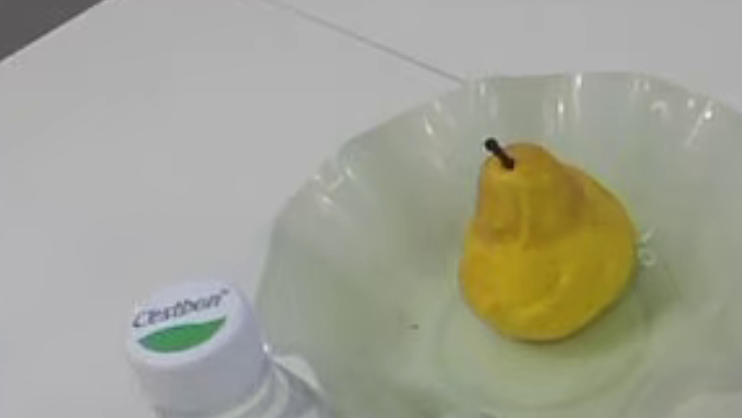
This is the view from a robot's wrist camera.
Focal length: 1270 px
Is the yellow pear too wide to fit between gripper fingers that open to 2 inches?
yes

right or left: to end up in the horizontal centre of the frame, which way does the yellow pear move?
left

